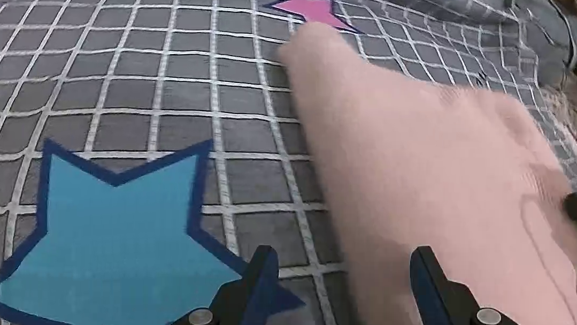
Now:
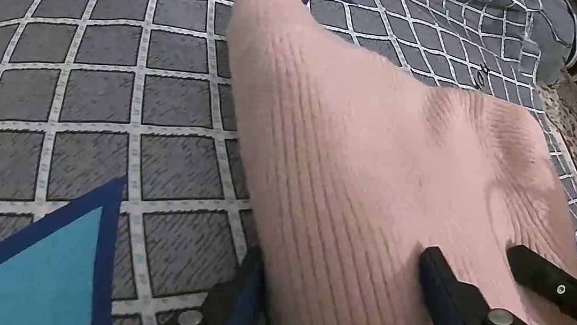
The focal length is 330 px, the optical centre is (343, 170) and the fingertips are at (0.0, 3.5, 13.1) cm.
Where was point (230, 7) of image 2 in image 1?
[273, 42]
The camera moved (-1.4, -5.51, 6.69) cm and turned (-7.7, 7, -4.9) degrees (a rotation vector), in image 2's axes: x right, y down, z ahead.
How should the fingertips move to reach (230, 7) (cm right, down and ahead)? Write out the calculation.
Match in image 1: (273, 42)
Lens distortion: too large to triangulate
Estimated depth ≈ 19.9 cm
Right of the camera ≈ -7.8 cm
Down from the camera ≈ -11.3 cm
Offset = (right, down, depth) - fingertips = (-7.8, -11.3, 19.9) - (0.0, 3.5, 13.1) = (-7.8, -14.8, 6.8) cm
Would the fingertips close on that exact spot? no
